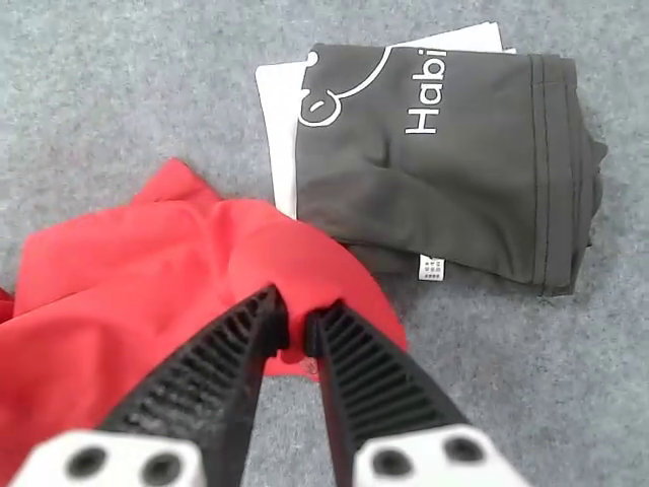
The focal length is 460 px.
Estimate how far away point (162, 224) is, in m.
0.265
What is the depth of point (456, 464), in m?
0.074
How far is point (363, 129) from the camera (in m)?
0.288
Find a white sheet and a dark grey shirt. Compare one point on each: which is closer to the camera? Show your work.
White sheet: at (274, 122), depth ≈ 30.8 cm
Dark grey shirt: at (446, 162), depth ≈ 27.7 cm
Depths: 27.7 < 30.8
Answer: dark grey shirt
